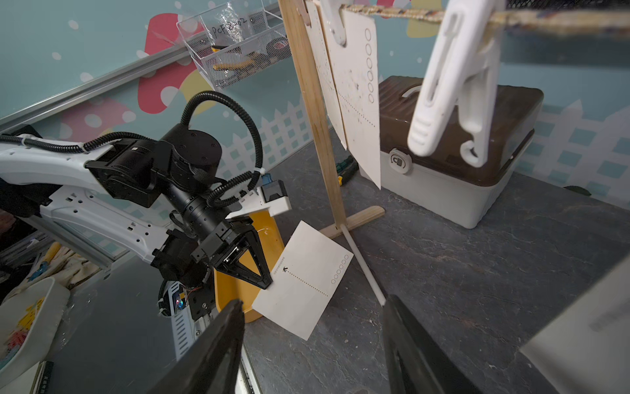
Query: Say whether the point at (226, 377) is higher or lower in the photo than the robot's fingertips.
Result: Lower
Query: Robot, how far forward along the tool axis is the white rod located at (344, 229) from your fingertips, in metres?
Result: Approximately 0.378 metres
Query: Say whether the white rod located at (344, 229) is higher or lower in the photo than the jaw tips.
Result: Higher
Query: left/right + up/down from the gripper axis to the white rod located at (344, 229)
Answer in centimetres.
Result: Right by 8.1 centimetres and down by 22.7 centimetres
